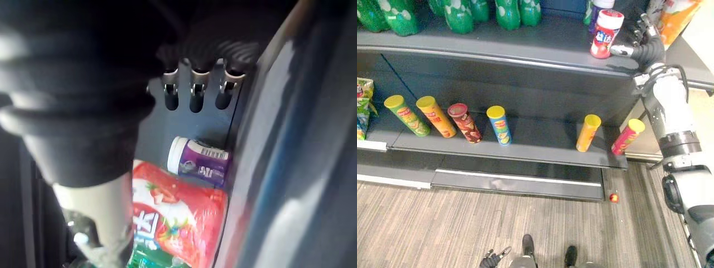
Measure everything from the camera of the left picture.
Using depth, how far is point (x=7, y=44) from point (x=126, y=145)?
They're about 4.0cm apart.
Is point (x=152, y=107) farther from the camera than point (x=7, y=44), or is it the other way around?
point (x=152, y=107)
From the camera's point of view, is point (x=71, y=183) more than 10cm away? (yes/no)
no
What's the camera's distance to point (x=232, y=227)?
Somewhere near 12.5cm.
